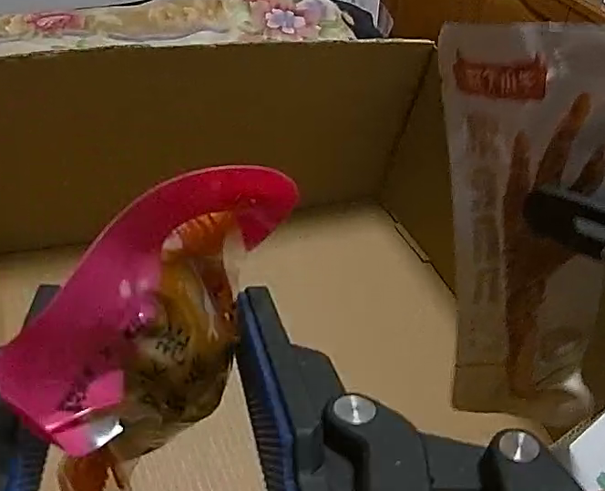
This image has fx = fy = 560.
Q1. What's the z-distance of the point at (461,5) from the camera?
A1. Approximately 1.63 metres.

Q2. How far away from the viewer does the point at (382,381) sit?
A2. It's 0.30 metres away.

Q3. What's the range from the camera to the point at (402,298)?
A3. It's 0.35 metres away.

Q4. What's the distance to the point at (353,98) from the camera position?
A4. I'd say 0.33 metres.

